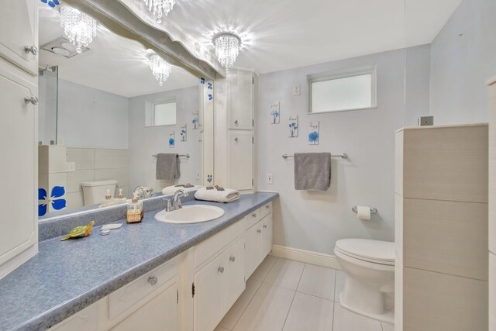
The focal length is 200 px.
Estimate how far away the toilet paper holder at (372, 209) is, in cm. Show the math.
Endpoints: (351, 209), (377, 210)
True size ≈ 25.3 cm
Size in the image = √((377 - 351)² + (210 - 209)²) = 26 px
Distance = focal length · true size / size in the image = 200 · 25.3 / 26 = 194.6 cm
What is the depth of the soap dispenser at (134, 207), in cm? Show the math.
Endpoints: (134, 192), (134, 223)
True size ≈ 19.3 cm
Size in the image = 223 - 192 = 31 px
Distance = focal length · true size / size in the image = 200 · 19.3 / 31 = 124.5 cm
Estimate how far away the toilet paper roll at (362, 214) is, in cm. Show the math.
Endpoints: (356, 213), (370, 213)
True size ≈ 13.8 cm
Size in the image = 370 - 356 = 14 px
Distance = focal length · true size / size in the image = 200 · 13.8 / 14 = 197.1 cm
